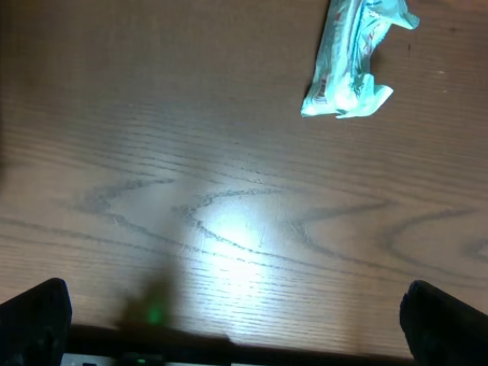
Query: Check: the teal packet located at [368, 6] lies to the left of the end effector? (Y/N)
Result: N
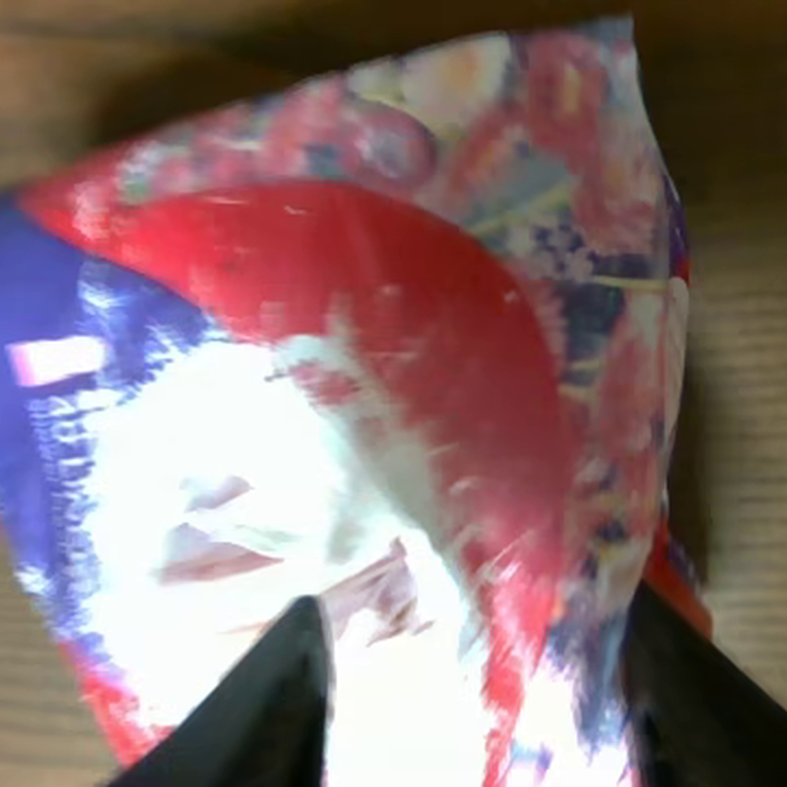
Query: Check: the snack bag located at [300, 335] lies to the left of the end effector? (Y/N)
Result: Y
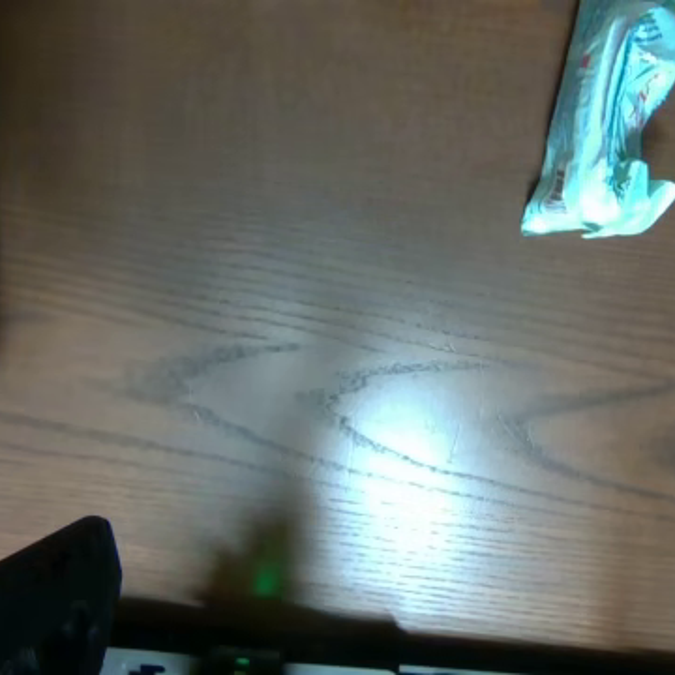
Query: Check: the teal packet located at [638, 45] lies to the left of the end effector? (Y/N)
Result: N
